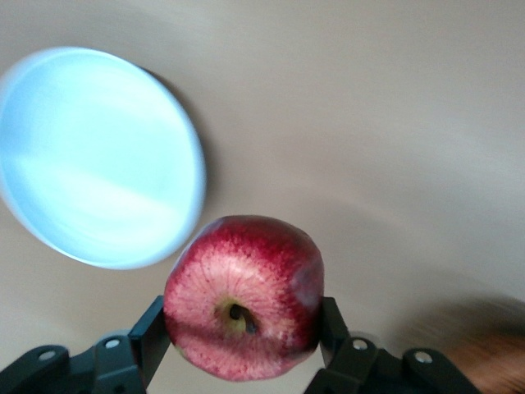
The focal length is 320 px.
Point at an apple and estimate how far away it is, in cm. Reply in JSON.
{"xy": [244, 285], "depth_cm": 12.6}
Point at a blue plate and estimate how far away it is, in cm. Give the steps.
Position in the image: (102, 172)
Edge pixels: (102, 52), (102, 266)
Size in pixels = 266 - 52 = 214 px
True size: about 19.7 cm
Depth = focal length * true size / size in pixels = 320 * 19.7 / 214 = 29.5 cm
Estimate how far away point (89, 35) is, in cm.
27.3
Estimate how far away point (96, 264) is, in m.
0.315
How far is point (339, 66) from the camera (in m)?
0.259
